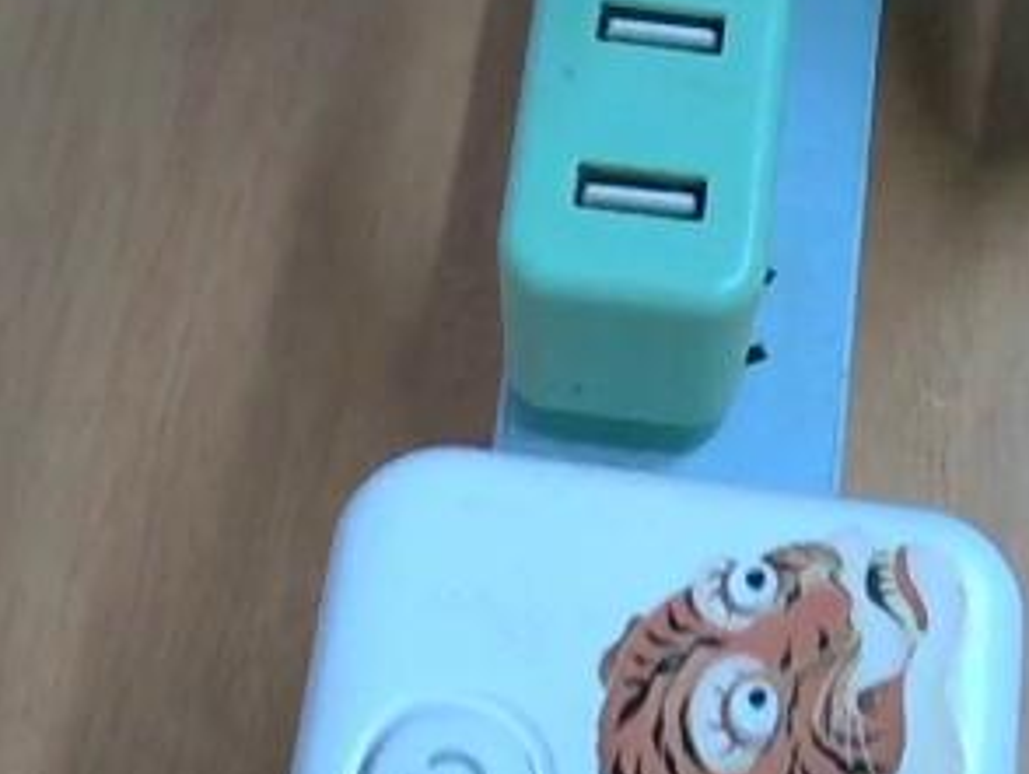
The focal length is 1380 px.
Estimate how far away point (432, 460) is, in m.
0.111
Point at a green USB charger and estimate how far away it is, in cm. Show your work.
Location: (645, 155)
Edges: (513, 166), (773, 203)
Span in pixels = sqrt((773 - 513)**2 + (203 - 166)**2) = 263 px
Actual span ~ 2.5 cm
Distance from the camera = focal length * actual span / span in pixels = 1380 * 2.5 / 263 = 13.1 cm
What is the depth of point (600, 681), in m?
0.106
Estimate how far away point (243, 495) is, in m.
0.196
